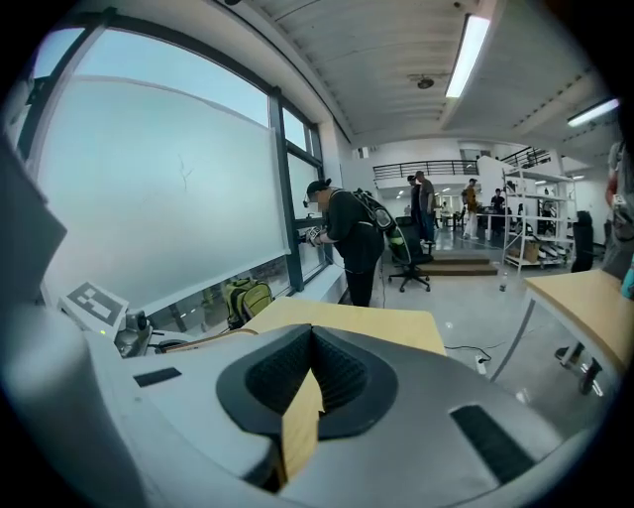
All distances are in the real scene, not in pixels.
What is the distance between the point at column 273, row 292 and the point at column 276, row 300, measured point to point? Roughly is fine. 0.7 meters
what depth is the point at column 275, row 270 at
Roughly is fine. 1.3 meters
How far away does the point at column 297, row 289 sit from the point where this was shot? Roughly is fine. 1.5 meters
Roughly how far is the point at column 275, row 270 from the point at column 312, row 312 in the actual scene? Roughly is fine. 0.9 meters
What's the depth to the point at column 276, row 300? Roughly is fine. 0.6 meters
